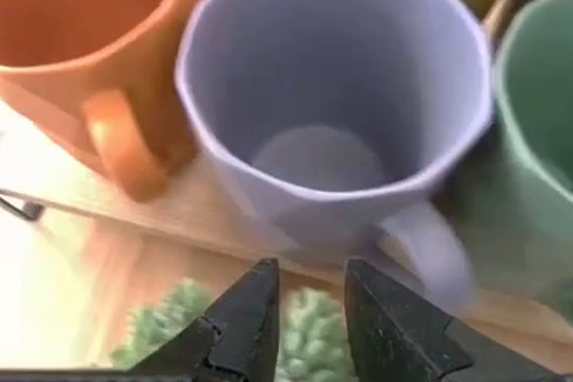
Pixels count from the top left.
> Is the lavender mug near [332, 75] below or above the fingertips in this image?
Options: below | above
above
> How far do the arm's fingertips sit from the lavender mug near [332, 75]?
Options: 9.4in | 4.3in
4.3in
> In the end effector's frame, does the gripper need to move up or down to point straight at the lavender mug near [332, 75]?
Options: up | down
up
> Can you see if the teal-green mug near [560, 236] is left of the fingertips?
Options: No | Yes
No
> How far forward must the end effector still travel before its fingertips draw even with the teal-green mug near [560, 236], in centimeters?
1.5cm
